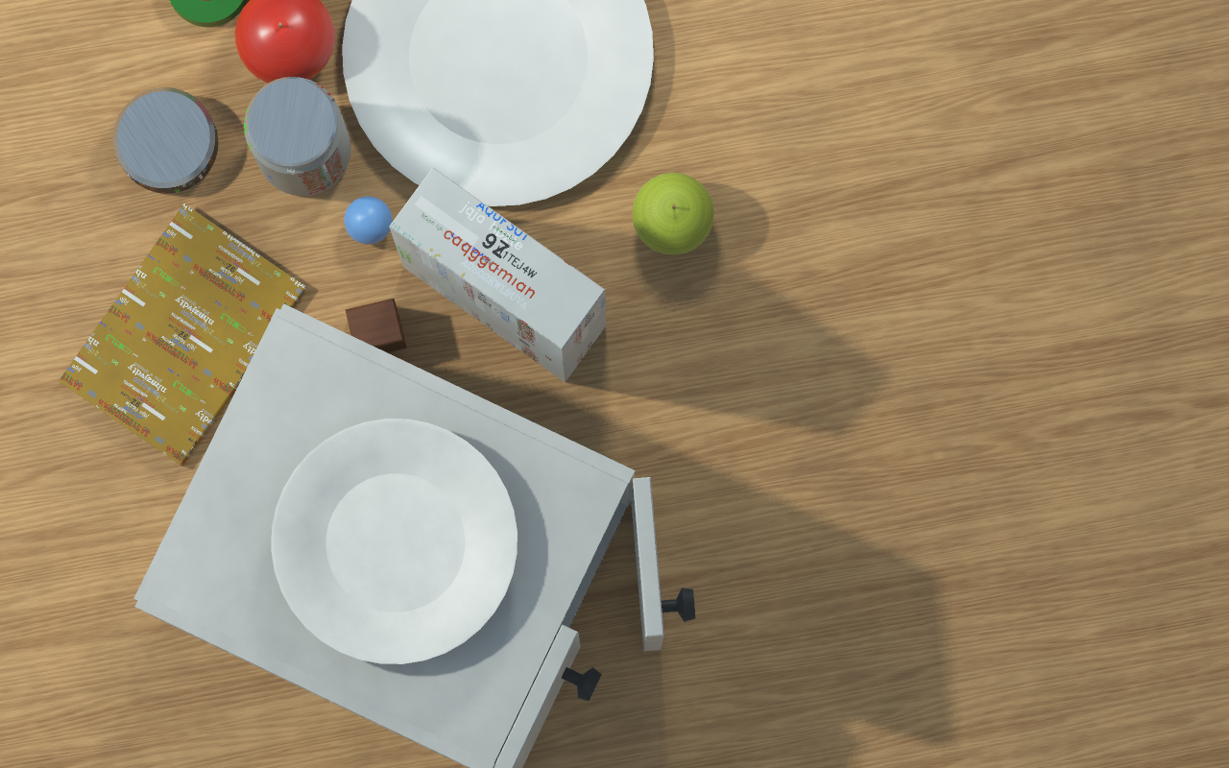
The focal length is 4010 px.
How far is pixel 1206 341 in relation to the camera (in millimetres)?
3341

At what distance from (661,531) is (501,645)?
27.1 centimetres

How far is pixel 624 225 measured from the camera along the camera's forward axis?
3.352m

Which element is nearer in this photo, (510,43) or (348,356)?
(348,356)

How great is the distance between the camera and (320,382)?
3.119 metres

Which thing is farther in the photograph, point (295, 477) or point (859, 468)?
point (859, 468)

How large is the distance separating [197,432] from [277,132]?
0.270 metres

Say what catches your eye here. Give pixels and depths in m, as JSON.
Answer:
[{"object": "block", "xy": [377, 325], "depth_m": 3.289}, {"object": "jar", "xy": [298, 135], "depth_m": 3.224}]

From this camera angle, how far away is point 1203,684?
10.851 feet

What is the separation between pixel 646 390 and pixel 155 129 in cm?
46.1

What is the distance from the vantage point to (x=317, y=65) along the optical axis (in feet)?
10.880

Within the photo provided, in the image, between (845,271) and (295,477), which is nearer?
(295,477)

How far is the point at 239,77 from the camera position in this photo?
3366mm

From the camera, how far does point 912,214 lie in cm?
335.3

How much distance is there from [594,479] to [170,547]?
0.332 meters

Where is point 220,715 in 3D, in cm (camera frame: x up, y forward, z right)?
(-27.3, 330.3, -32.4)

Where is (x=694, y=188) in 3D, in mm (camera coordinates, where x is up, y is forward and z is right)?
(161, 3301, 66)

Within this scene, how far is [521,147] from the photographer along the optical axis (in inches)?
132.03
